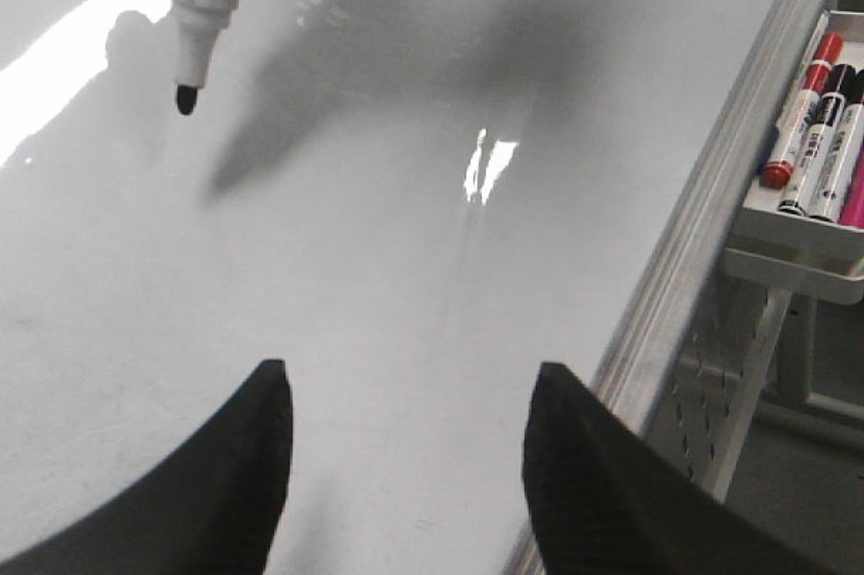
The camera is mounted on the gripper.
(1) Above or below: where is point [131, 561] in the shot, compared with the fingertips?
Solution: In the shot, point [131, 561] is below the fingertips.
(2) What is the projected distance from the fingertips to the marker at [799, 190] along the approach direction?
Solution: Approx. 0.306 m.
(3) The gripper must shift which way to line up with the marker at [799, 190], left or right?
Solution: I'd say right.
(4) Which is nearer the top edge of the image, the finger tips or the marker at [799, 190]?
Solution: The marker at [799, 190] is nearer the top of the image than the finger tips.
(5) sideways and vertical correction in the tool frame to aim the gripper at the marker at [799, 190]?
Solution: The gripper should go 0.241 m to the right and 0.067 m down.
